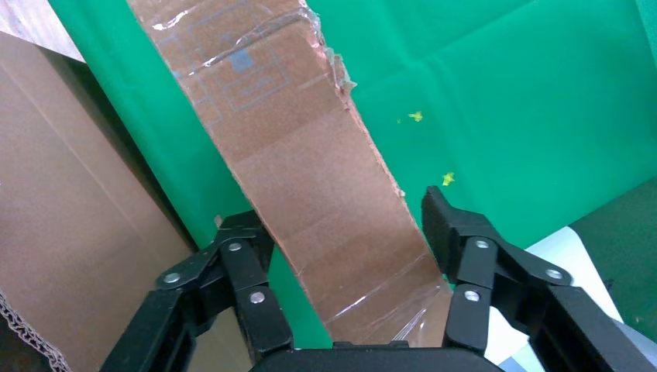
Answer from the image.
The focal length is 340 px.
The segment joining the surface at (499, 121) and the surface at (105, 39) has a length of 421 mm.
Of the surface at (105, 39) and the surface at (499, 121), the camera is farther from the surface at (499, 121).
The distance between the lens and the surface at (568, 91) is 399 mm.
